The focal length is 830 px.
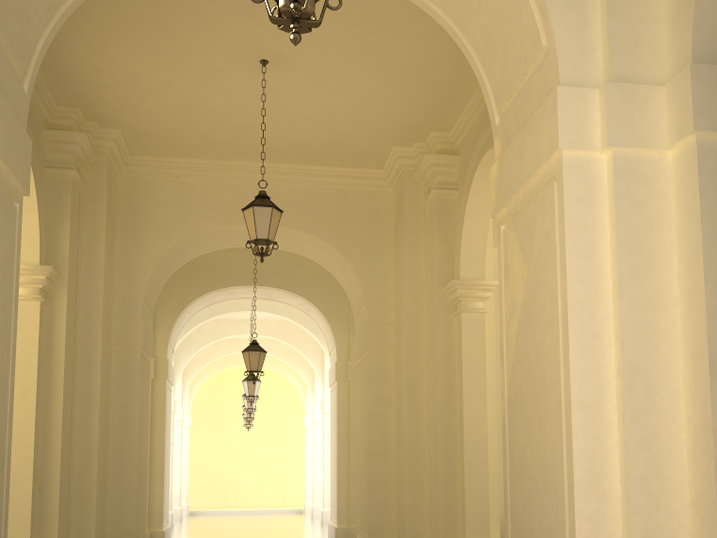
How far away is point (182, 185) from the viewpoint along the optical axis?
13.8 meters

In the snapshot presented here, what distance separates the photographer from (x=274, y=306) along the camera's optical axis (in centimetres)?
2340

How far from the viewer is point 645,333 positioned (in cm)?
507

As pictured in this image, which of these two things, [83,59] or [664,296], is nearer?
[664,296]

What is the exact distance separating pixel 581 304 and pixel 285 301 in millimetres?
14465

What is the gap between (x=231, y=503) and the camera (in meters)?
38.0

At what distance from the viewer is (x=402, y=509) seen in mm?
12395

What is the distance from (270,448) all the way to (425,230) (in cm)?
2795

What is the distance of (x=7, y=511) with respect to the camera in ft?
18.6

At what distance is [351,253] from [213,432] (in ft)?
88.2

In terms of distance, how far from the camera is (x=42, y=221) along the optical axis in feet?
37.0

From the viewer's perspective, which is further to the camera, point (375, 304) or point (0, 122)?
point (375, 304)

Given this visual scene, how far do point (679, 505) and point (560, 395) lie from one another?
3.24 ft

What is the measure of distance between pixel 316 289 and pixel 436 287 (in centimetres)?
645

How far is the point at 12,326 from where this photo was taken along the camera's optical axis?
19.4 ft

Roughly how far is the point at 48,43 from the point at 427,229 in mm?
7299

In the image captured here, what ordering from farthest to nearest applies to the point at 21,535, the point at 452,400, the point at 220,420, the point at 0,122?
1. the point at 220,420
2. the point at 452,400
3. the point at 21,535
4. the point at 0,122

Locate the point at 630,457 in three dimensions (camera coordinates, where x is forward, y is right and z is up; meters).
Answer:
(4.86, 1.66, -1.14)

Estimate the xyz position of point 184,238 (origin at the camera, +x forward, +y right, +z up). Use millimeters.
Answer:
(13621, -2804, 463)

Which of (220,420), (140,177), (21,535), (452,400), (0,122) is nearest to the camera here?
(0,122)

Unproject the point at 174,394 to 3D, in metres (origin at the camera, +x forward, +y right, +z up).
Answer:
(26.16, -5.83, -3.98)

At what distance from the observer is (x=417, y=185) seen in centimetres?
1330
